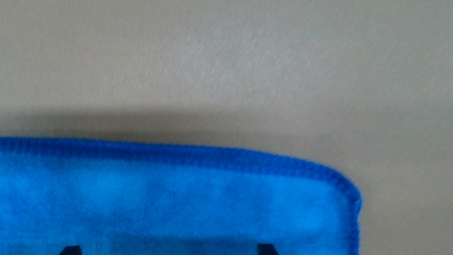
* **towel in frame:** yes
